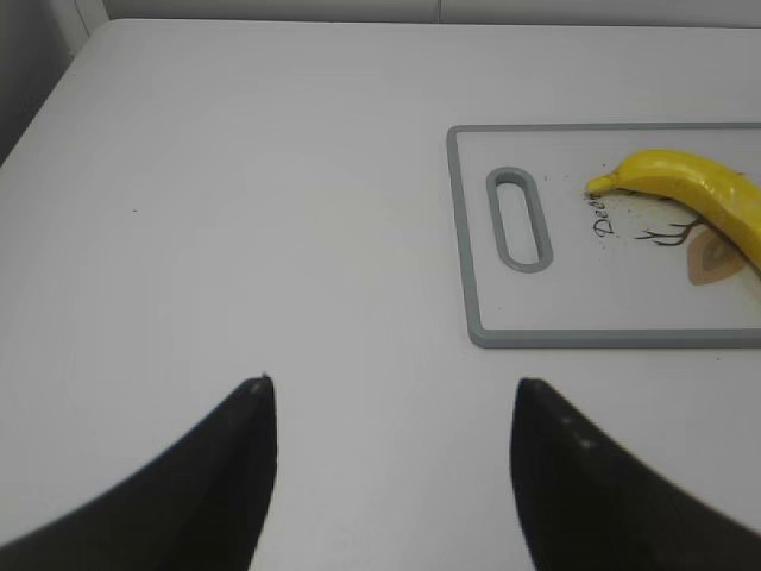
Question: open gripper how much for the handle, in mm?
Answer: Roughly 39 mm

